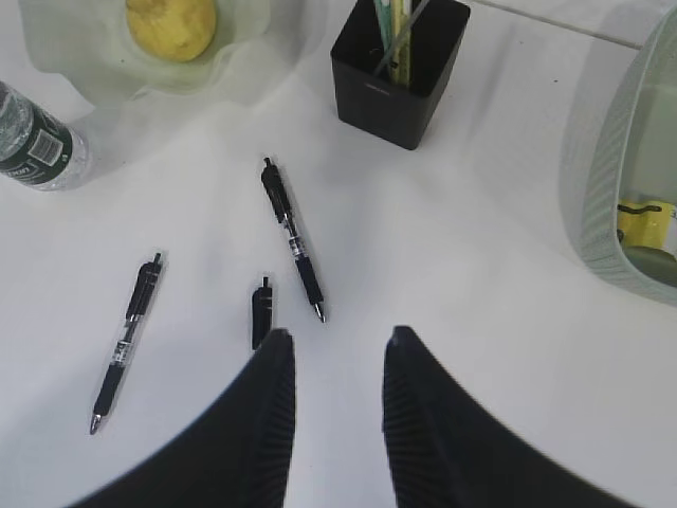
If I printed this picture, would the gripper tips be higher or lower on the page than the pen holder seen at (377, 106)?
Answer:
Lower
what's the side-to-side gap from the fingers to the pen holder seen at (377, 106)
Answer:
Right: 3.7 cm
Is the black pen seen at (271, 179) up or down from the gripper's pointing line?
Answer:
Down
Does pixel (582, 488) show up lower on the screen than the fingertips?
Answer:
Yes
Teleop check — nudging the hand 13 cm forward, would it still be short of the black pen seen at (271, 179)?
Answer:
Yes
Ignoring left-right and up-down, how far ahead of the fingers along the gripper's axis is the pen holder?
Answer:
29.4 cm
